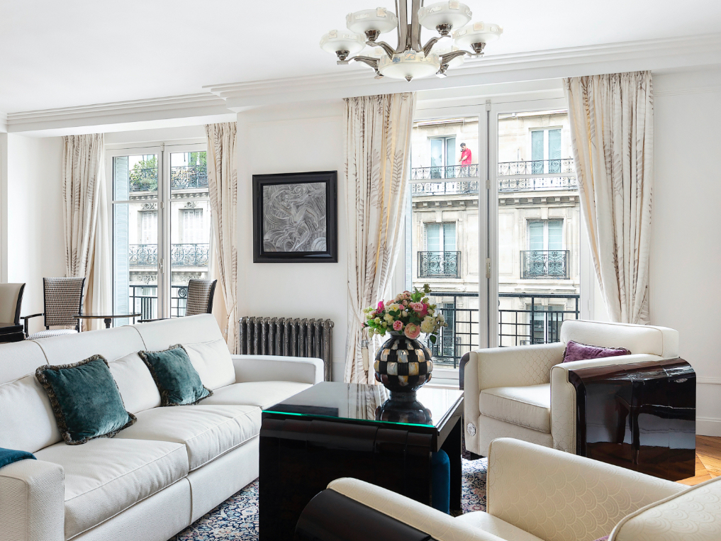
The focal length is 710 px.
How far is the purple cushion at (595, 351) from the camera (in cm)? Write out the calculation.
Endpoints: (562, 360), (630, 351)
True size ≈ 38.8 cm
Size in the image = √((630 - 562)² + (360 - 351)²) = 69 px
Depth = focal length · true size / size in the image = 710 · 38.8 / 69 = 399.2 cm
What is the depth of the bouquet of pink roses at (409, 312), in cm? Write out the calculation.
Endpoints: (371, 331), (436, 304)
True size ≈ 32.3 cm
Size in the image = √((436 - 371)² + (331 - 304)²) = 70 px
Depth = focal length · true size / size in the image = 710 · 32.3 / 70 = 327.6 cm
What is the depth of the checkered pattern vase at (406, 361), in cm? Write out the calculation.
Endpoints: (373, 362), (432, 362)
True size ≈ 26.4 cm
Size in the image = 432 - 373 = 59 px
Depth = focal length · true size / size in the image = 710 · 26.4 / 59 = 317.7 cm
